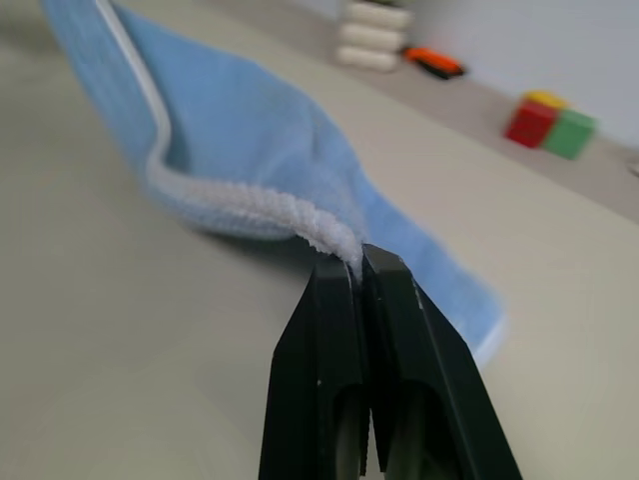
the depth at the surface at (488, 411)? 5.7cm
Which has more distance from the camera: the surface at (558, 128) or the surface at (442, 337)? the surface at (558, 128)
Distance of the surface at (342, 26) from the lens? 52.1cm
the depth at the surface at (466, 387)? 5.9cm
Let me know the depth of the surface at (326, 333). 6.3cm
Is the surface at (336, 301) in excess of 10cm from the lens? Answer yes or no. no
Estimate the distance that separates the surface at (488, 411) and the surface at (342, 26). 55.8cm
